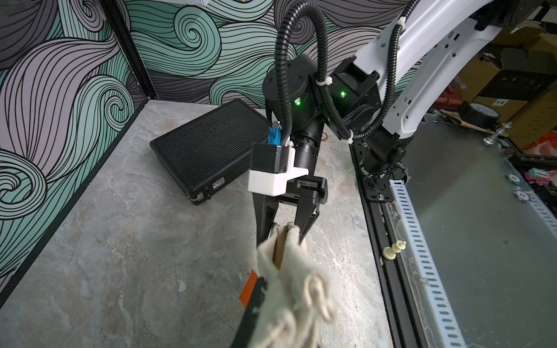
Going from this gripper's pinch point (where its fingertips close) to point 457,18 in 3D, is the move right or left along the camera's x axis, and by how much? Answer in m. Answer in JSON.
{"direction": "right", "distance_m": 0.232}

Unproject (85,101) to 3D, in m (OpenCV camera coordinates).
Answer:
(-0.506, -0.187, 0.520)

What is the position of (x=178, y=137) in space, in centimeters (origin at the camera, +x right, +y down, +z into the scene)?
(-25.9, -9.9, 52.4)

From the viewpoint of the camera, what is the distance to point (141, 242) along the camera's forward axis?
427mm

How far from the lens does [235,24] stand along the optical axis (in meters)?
0.583

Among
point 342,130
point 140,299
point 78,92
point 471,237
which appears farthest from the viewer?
point 78,92

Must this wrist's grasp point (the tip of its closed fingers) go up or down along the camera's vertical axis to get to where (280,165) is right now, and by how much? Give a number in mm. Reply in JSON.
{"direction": "up", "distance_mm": 60}

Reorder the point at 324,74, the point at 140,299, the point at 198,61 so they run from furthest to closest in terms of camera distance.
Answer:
the point at 198,61 > the point at 140,299 > the point at 324,74

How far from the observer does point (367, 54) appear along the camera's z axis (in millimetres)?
263

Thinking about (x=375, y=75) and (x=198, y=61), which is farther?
(x=198, y=61)

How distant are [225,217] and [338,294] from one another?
28.4 cm

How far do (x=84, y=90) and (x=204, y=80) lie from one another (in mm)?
333

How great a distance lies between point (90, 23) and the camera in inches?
20.39

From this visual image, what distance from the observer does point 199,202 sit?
473 mm

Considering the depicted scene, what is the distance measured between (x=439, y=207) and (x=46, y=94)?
96.4cm

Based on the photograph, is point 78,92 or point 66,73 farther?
point 78,92

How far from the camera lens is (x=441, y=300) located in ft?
1.256

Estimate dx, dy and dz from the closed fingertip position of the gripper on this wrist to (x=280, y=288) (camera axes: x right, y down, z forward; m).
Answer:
(0.003, 0.023, 0.042)

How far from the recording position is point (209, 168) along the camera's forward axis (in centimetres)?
46.9

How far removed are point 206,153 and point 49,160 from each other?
345mm

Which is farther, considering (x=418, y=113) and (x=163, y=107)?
(x=163, y=107)

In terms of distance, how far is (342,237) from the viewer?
44.9 centimetres

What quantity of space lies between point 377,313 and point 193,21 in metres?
0.832

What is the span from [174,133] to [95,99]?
24.8 cm

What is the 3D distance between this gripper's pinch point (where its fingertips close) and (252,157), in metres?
0.117

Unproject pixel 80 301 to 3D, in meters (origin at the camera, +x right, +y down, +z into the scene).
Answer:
(-0.364, 0.217, 0.362)

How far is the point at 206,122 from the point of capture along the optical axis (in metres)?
0.559
